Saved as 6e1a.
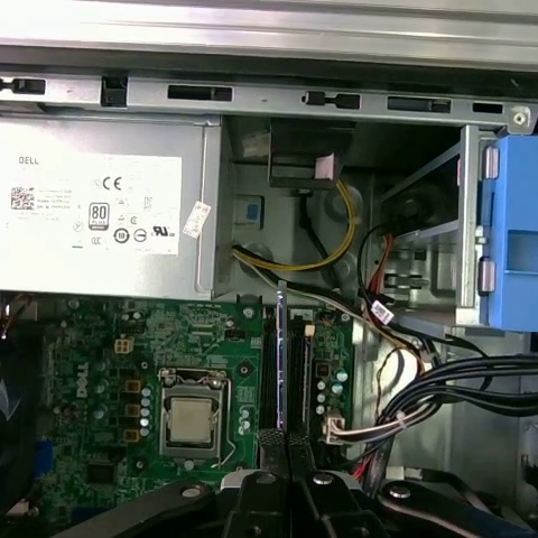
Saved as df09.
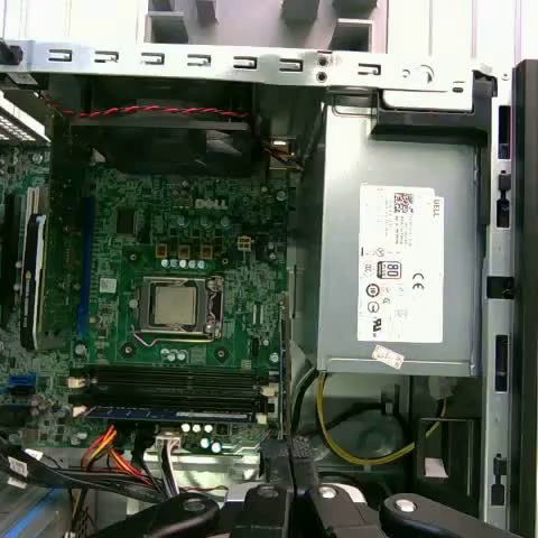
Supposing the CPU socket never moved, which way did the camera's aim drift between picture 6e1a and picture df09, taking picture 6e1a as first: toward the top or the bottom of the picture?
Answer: the bottom
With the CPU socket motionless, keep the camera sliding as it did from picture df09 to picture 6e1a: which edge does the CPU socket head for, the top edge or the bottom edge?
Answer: the bottom edge
